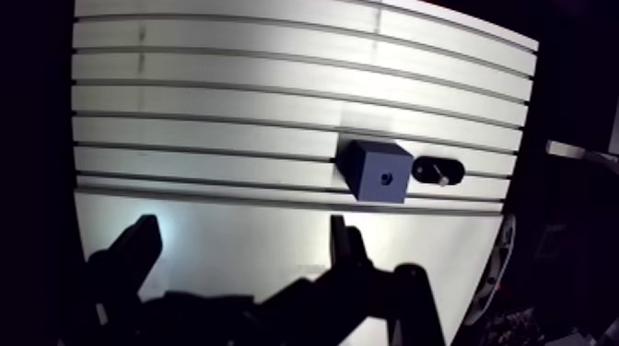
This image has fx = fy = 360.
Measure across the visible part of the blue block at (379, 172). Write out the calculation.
Actual span ≈ 11.1 cm
Edges: (338, 168), (409, 175)
Span in pixels = √((409 - 338)² + (175 - 168)²) = 71 px
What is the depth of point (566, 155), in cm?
173.8
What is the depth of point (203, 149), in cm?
52.3
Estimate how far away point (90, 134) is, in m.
0.481
